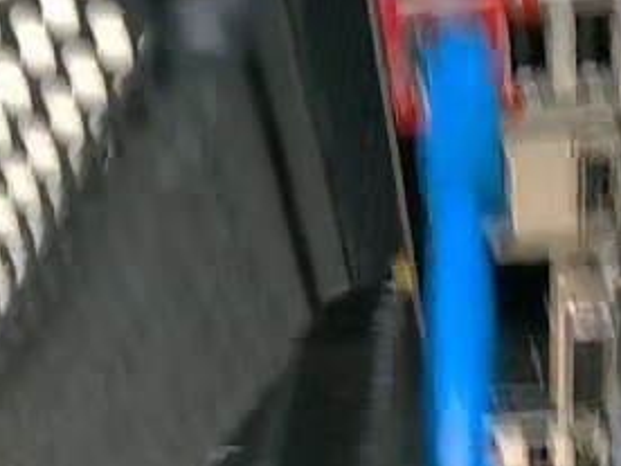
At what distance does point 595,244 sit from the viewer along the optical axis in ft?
0.469

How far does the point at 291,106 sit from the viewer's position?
0.134 m

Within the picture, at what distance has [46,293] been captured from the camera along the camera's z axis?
163 mm

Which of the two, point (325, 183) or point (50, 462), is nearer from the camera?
point (325, 183)

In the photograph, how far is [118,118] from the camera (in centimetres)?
13.9

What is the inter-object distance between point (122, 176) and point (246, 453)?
3.29 inches

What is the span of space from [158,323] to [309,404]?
96 millimetres

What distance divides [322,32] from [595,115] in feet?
0.139

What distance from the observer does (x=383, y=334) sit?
0.267ft

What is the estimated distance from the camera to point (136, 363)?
6.79 inches

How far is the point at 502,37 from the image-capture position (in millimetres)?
124

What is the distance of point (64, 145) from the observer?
14.2cm

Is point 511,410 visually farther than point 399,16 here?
Yes

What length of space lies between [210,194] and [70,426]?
0.067 metres

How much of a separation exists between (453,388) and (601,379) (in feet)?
0.267

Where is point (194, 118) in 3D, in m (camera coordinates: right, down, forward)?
(-0.017, -0.017, 0.138)

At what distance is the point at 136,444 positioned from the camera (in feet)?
0.612

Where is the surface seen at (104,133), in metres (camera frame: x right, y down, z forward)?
(-0.031, -0.015, 0.141)

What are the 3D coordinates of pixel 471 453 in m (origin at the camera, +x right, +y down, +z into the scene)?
(0.016, 0.022, 0.089)

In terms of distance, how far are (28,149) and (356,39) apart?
2.15 inches

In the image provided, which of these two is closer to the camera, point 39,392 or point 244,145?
point 244,145
